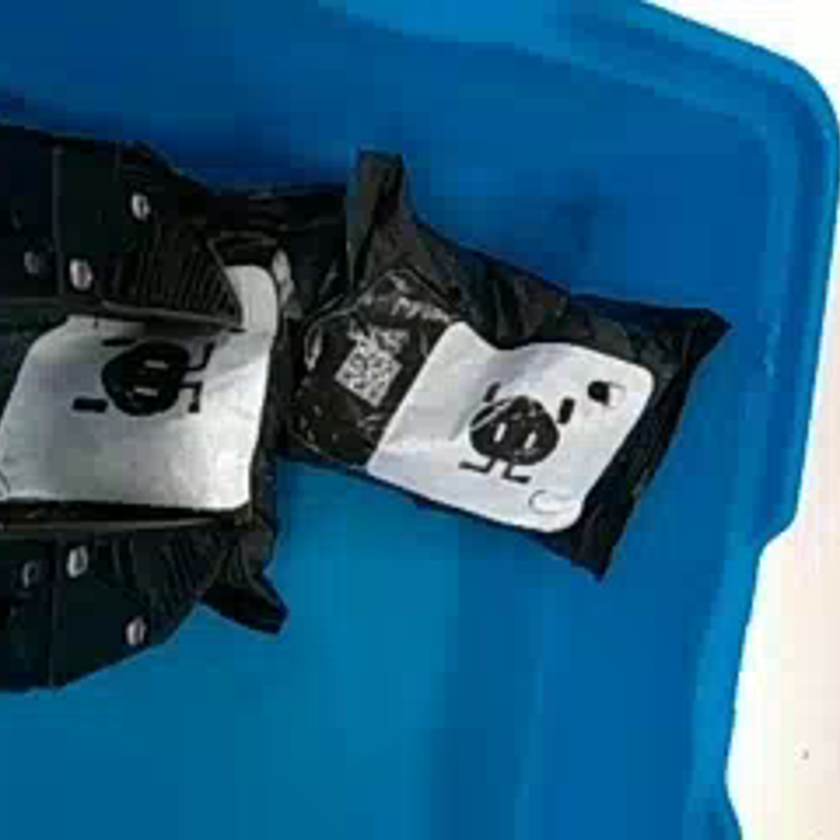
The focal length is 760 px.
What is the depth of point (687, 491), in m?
0.215
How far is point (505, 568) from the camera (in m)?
0.253
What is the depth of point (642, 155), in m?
0.207
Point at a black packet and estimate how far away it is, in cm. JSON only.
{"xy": [495, 386], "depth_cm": 20.2}
